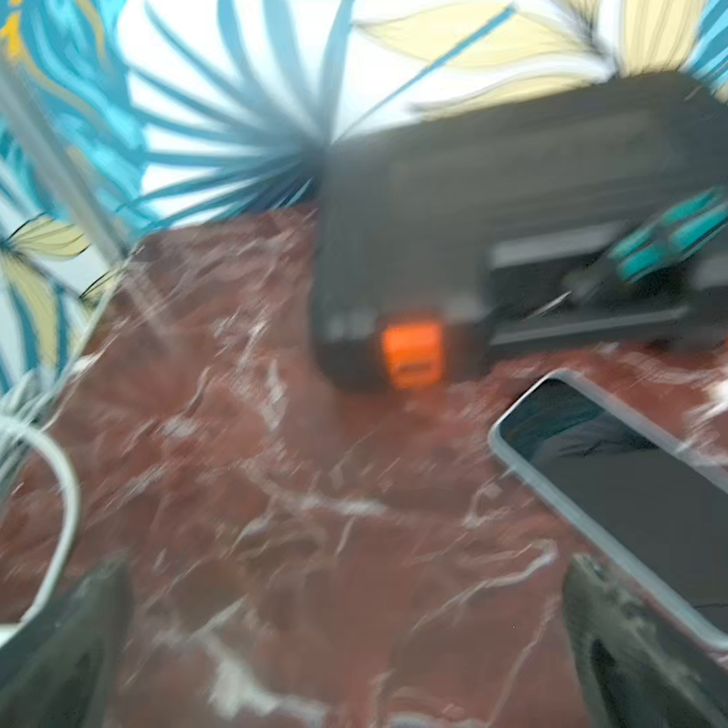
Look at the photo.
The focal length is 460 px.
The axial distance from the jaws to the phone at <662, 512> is 11.9 cm.
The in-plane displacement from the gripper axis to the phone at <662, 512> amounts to 17.9 cm to the right and 11.7 cm down.
